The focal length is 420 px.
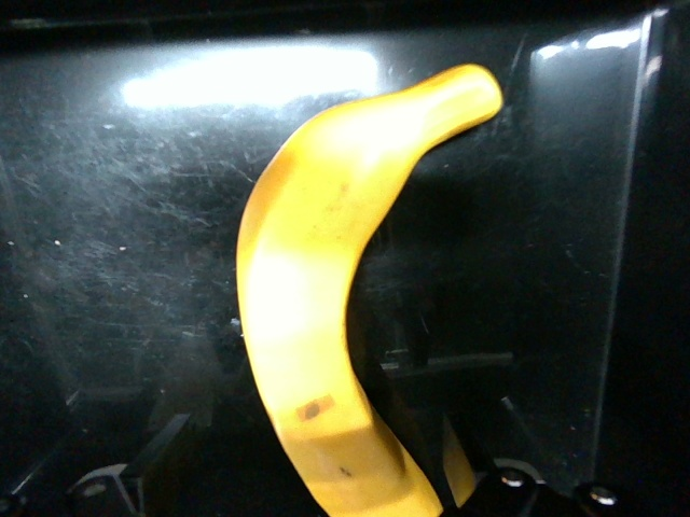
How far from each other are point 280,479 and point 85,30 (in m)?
0.185

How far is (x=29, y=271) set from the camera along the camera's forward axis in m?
0.154

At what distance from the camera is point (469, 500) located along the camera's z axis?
0.091m

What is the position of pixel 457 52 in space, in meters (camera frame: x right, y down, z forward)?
(0.036, -0.069, 0.136)

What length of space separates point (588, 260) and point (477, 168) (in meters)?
0.058

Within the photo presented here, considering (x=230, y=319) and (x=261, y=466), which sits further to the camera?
(x=261, y=466)

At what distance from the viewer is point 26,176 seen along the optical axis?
0.143 metres

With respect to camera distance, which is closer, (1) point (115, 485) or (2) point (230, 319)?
(1) point (115, 485)

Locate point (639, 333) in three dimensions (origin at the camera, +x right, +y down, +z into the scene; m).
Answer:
(0.112, 0.027, 0.159)

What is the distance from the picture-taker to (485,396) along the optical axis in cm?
17.6

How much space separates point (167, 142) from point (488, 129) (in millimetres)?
110

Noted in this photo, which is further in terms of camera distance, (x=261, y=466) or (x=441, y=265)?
(x=261, y=466)

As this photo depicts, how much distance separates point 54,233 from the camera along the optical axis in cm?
14.9

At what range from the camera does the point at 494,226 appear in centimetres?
15.4

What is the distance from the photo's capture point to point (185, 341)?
0.539 feet

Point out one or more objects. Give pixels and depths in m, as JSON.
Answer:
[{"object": "banana", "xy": [314, 322], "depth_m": 0.124}]

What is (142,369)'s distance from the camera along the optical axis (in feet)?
0.547

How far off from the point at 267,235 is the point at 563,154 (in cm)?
10.7
